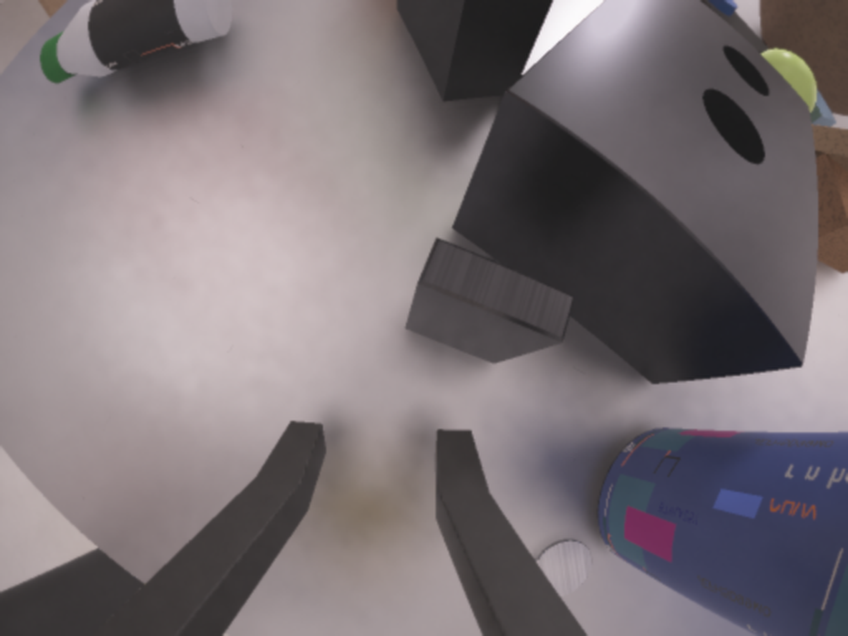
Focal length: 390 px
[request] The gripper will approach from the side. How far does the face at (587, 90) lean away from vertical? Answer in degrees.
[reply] 90°
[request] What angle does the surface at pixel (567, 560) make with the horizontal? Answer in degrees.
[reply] 0°
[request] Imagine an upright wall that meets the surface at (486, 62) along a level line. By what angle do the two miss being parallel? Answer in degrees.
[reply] 0°
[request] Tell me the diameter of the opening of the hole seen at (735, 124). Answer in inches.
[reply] 1.0 inches
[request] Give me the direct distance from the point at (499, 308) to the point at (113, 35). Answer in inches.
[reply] 8.3 inches
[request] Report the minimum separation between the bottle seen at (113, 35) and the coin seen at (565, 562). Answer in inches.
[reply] 10.2 inches
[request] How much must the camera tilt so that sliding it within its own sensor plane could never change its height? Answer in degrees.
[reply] 13°
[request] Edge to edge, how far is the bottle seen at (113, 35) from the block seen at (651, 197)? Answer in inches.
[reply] 5.8 inches
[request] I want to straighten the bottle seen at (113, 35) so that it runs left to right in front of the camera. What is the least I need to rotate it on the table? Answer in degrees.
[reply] 8°
